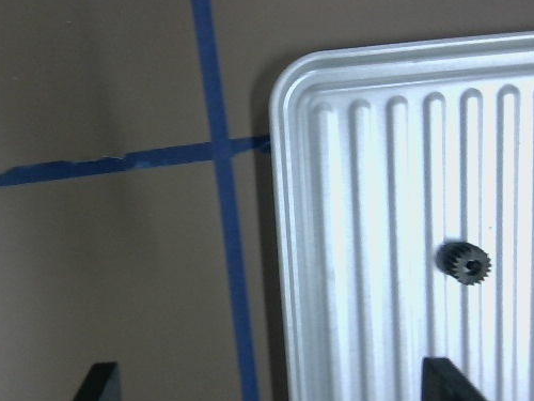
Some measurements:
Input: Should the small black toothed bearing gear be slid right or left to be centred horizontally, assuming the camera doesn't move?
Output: left
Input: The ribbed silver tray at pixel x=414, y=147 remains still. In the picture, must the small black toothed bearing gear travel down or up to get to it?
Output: up
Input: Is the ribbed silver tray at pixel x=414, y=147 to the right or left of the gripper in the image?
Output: right
